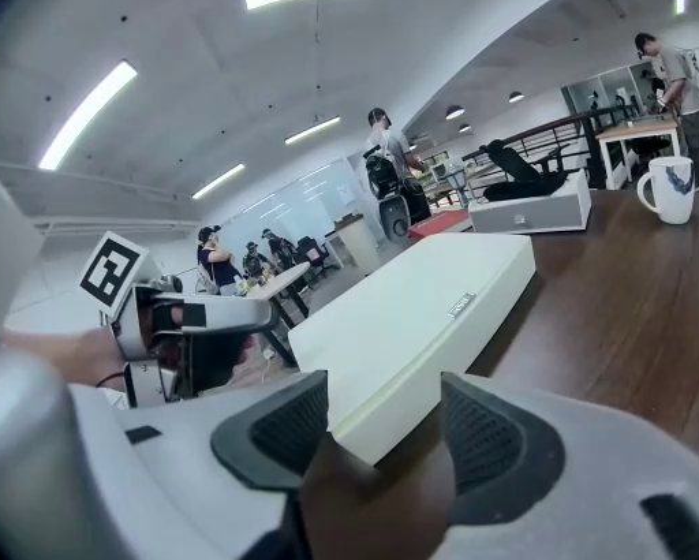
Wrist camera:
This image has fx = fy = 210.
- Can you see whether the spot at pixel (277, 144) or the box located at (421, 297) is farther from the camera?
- The spot at pixel (277, 144).
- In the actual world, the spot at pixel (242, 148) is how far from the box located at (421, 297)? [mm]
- Approx. 5492 mm.
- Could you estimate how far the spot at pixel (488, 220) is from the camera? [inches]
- Approx. 14.9 in.
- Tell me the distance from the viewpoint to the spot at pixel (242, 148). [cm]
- Approx. 403.7 cm.
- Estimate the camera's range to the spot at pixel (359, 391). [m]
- Approx. 0.152 m.
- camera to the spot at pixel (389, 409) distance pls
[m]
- Approx. 0.142 m.
